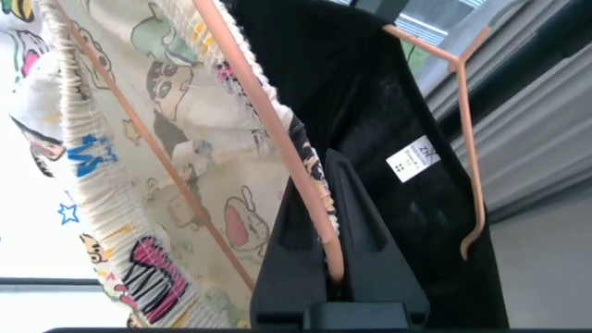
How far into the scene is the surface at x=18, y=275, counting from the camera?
83.4 centimetres
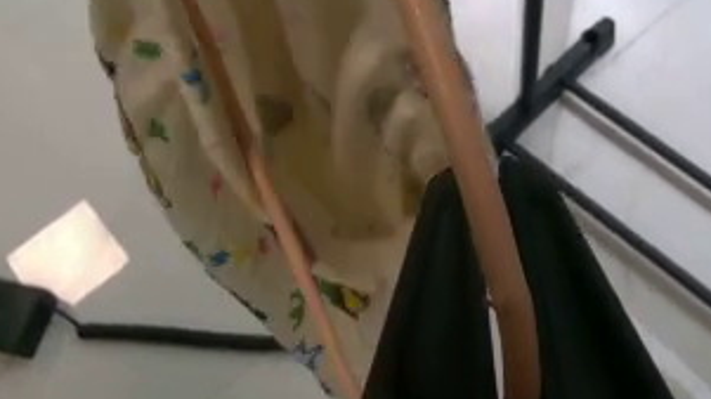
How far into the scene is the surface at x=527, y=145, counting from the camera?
117.6 centimetres
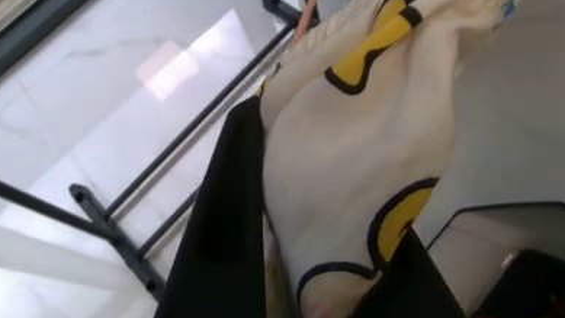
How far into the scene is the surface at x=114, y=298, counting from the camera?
109.3 centimetres
